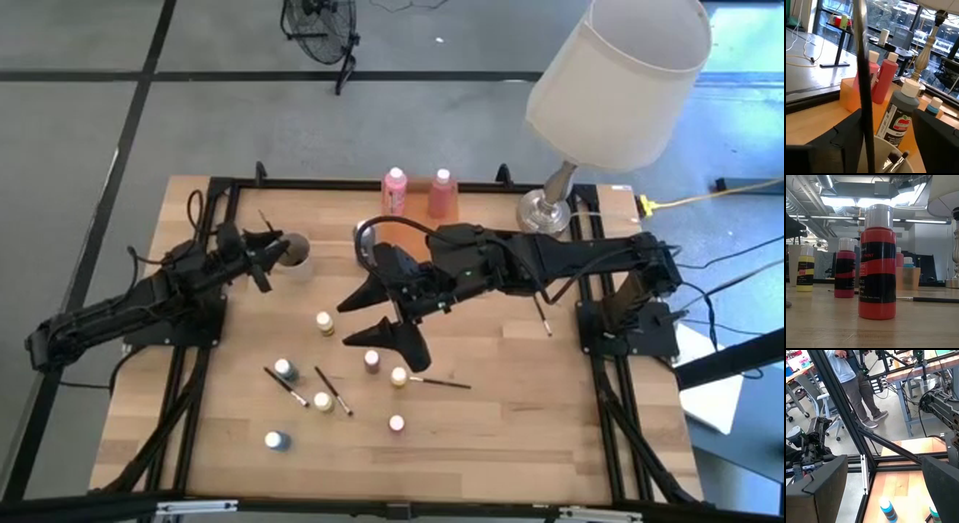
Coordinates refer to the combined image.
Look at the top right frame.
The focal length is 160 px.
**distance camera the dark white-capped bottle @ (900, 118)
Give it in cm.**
26.1cm

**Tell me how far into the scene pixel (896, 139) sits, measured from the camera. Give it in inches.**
11.0in

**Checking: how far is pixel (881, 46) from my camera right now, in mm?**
2178mm

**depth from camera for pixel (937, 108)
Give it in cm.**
41.7cm

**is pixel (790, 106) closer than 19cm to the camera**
No

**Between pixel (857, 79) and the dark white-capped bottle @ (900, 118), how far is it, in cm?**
17.4cm

